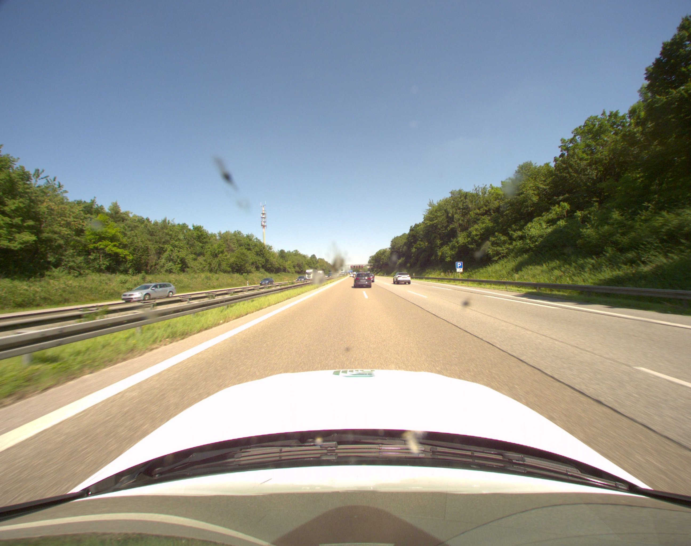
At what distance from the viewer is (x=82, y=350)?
464 centimetres

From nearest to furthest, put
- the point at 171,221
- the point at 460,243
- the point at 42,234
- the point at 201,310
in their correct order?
the point at 201,310 < the point at 42,234 < the point at 460,243 < the point at 171,221

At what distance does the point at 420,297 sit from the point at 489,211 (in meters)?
37.7

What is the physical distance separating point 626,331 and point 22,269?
43.2 m

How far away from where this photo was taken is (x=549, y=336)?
5922 millimetres

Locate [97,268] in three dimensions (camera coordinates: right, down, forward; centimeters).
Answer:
(-3227, -33, 3304)

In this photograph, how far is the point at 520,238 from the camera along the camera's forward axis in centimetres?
3307

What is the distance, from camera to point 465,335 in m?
6.12

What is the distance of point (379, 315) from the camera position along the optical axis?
30.5ft

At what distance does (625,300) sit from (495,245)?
25.3 metres

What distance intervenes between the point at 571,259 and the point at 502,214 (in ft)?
54.7

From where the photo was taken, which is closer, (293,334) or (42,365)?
(42,365)

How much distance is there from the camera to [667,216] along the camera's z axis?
15.6m

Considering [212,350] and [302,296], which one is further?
[302,296]

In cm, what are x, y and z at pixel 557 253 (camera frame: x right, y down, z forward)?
(1960, -169, 2441)

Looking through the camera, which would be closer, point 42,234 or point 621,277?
point 621,277

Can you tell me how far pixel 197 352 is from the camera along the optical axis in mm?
5116

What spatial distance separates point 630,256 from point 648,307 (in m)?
9.28

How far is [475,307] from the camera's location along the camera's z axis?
10.9 m

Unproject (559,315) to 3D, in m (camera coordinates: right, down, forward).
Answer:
(7.20, 1.48, 8.87)

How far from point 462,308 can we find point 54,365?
11348 mm

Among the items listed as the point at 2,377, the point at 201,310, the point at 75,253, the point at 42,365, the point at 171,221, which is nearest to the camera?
the point at 2,377

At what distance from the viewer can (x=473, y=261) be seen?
4381cm
